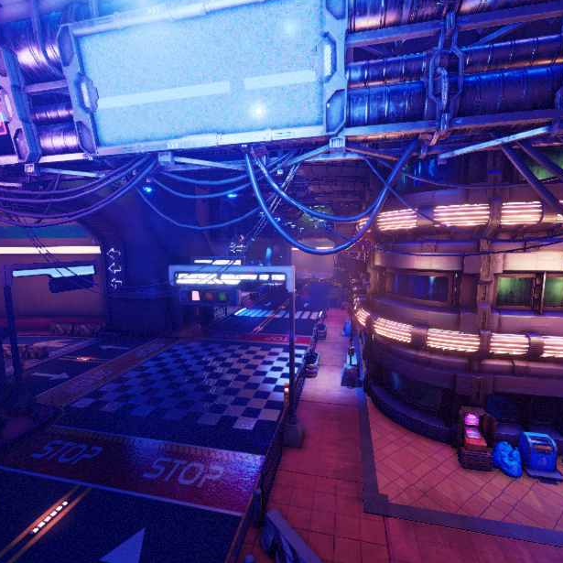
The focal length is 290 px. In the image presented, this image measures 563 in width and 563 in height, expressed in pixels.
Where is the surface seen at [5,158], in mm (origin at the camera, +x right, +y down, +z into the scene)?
(-8424, -3726, 8989)

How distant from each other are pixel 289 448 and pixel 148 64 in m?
13.3

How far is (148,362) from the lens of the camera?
21.1m

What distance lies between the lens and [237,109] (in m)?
7.34

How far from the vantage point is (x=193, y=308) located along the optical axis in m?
28.1

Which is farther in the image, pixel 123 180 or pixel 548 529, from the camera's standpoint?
pixel 123 180

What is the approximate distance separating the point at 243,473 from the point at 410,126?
12137mm

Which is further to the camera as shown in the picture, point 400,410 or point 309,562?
point 400,410

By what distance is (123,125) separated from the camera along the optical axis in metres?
8.07

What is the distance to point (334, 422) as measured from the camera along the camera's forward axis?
43.7ft

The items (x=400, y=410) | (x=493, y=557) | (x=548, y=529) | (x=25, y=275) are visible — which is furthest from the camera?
(x=25, y=275)

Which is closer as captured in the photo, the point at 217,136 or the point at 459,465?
the point at 217,136

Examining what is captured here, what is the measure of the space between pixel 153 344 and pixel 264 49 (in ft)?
78.1

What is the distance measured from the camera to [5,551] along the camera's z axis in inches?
309

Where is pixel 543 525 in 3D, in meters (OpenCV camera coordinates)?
(7.45, 6.97, 8.23)

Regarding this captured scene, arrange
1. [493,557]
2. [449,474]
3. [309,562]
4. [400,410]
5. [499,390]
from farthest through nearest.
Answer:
[400,410] > [499,390] > [449,474] > [493,557] > [309,562]

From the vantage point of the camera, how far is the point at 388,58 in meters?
8.15

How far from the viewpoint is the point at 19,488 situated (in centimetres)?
997

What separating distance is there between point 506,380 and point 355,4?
42.9 ft

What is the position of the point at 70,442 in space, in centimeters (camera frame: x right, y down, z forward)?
(-895, 686, 1235)

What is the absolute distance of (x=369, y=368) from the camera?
52.0 feet

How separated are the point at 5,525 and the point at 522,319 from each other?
18217 millimetres

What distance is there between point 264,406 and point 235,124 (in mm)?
12972
